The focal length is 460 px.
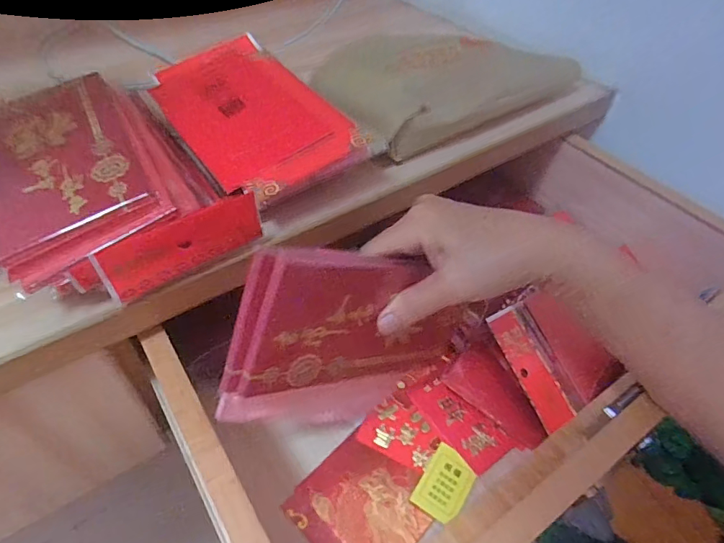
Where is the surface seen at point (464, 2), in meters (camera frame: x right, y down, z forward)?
(0.140, -0.369, 0.641)

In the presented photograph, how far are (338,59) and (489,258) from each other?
0.279 meters

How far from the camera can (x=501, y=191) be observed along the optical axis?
56.5 centimetres

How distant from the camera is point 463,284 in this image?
0.272 metres

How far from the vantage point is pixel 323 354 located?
27.9 centimetres

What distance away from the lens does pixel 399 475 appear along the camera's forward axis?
0.367 meters

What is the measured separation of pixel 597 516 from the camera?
28.93 inches

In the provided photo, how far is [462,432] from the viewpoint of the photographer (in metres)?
0.390

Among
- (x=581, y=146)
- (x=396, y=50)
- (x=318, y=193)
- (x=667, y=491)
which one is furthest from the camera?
(x=667, y=491)

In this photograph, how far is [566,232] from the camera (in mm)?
262

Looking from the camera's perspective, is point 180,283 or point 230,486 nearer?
point 230,486

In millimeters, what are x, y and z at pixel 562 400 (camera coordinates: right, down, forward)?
(159, 102, 372)

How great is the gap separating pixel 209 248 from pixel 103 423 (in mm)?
167

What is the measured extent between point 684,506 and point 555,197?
45.1 centimetres

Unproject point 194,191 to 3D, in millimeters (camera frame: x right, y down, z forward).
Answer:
(-104, -49, 284)

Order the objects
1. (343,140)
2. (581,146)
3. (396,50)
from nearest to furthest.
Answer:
(343,140), (396,50), (581,146)

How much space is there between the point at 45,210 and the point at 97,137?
0.067 metres

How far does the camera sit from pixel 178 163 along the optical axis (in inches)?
12.08

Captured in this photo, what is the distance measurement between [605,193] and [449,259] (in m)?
0.291

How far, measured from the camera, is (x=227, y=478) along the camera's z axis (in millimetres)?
253

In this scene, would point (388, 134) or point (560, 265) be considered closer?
point (560, 265)

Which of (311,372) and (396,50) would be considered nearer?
(311,372)

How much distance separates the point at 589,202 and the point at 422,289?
30.5 cm
